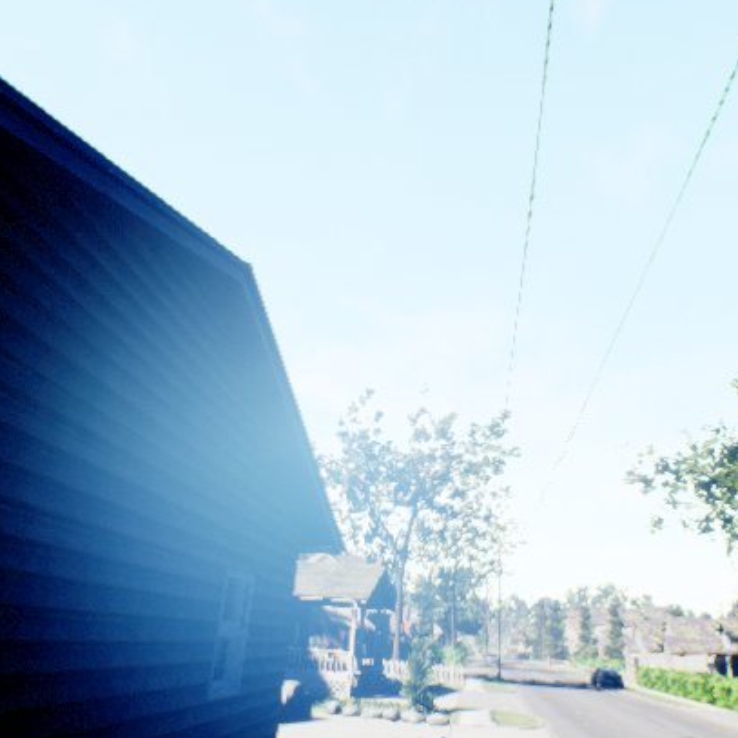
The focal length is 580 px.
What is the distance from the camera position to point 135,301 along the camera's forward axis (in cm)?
563

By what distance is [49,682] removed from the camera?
4238 mm

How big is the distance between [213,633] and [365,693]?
82.1 ft

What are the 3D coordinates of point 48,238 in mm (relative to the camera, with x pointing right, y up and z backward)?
(-2384, 931, -4559)

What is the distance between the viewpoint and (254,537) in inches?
328

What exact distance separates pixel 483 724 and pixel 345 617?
3325cm

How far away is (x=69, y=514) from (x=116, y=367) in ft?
4.49

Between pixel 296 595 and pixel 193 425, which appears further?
pixel 296 595

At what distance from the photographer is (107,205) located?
4.61m

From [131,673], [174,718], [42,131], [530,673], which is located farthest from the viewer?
[530,673]

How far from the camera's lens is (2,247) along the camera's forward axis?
163 inches

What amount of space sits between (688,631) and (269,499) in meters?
78.0

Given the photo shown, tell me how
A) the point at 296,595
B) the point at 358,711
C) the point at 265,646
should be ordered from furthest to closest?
1. the point at 296,595
2. the point at 358,711
3. the point at 265,646

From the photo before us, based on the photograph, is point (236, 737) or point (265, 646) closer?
point (236, 737)

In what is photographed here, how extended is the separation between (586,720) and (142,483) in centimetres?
2477

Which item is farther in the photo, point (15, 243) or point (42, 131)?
point (15, 243)

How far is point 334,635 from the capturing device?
46.9 m

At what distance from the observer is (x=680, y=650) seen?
212ft

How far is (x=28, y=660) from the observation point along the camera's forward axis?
4.05m

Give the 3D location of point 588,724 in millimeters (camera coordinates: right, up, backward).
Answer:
(8939, -14529, -21731)

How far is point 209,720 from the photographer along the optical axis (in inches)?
265

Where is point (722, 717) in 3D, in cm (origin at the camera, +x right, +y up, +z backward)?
(1818, -1794, -2722)

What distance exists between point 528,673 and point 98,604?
6616 centimetres
